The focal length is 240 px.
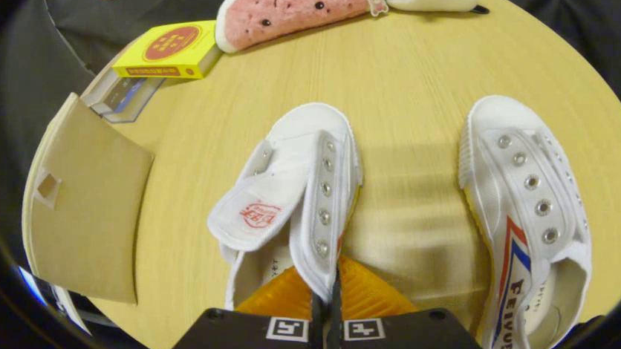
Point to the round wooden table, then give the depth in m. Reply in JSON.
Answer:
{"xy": [417, 64], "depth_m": 0.241}

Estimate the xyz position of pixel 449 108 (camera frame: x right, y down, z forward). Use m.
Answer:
(0.136, -0.073, 0.199)

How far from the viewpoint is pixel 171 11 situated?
464 mm

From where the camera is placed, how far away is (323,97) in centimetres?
25.8

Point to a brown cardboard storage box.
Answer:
(82, 212)

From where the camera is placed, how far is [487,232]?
11.8cm

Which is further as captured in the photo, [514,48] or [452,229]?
[514,48]

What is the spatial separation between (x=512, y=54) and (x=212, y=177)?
0.44m

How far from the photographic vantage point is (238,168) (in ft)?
0.81

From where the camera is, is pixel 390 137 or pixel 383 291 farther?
pixel 390 137

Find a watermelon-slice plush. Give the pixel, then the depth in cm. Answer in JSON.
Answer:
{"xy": [294, 4], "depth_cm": 28.0}

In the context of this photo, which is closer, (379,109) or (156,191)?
(379,109)

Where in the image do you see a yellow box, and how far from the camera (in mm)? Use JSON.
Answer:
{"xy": [171, 50], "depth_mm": 368}

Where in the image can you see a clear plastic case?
(119, 95)

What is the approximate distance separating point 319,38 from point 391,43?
125 millimetres

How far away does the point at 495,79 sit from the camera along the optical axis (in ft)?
0.64

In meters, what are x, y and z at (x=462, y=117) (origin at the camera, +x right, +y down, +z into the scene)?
(0.145, -0.059, 0.189)

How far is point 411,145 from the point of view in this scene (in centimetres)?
19.6

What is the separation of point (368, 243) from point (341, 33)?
355 millimetres

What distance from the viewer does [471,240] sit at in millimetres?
142

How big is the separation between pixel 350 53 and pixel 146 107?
1.498ft

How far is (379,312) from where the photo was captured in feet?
0.28
